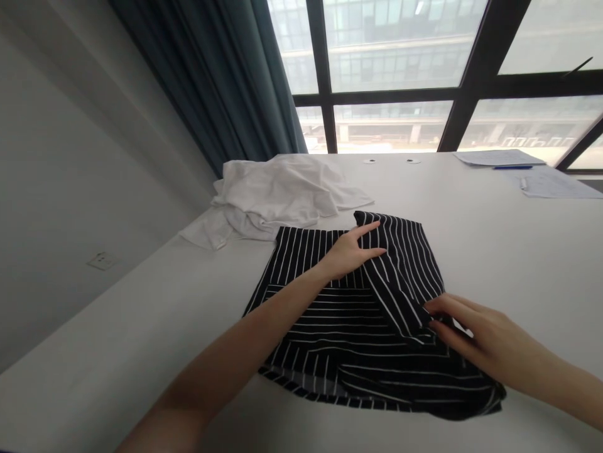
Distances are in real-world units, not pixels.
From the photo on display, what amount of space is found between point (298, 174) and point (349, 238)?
0.359 meters

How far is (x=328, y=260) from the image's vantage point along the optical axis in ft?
0.898

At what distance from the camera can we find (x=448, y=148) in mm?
1113

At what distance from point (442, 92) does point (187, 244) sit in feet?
5.096

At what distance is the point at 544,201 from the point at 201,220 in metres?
0.996

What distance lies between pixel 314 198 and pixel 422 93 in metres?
1.148

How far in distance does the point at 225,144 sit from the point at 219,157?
0.113m

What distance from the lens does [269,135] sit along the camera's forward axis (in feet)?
4.146

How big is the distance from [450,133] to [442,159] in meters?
0.549

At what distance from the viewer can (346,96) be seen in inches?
44.09

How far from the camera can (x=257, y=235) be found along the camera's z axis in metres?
0.528

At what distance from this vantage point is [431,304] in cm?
19.4

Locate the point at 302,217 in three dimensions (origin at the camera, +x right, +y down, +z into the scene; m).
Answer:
(0.006, -0.032, 0.541)

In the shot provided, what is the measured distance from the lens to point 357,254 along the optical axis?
0.882 feet

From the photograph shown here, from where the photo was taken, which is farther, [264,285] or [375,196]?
[375,196]

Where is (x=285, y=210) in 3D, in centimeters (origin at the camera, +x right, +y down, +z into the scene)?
(-3.8, -5.6, 54.7)

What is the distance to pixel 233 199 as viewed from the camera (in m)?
0.540

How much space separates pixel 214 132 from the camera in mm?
1321

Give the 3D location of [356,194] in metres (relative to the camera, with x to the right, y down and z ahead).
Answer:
(0.182, -0.143, 0.628)
